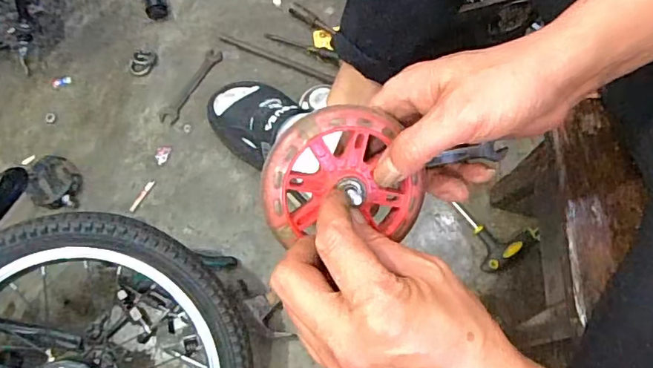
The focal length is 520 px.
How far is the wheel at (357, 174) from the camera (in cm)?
32.2
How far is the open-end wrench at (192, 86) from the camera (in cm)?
82.1
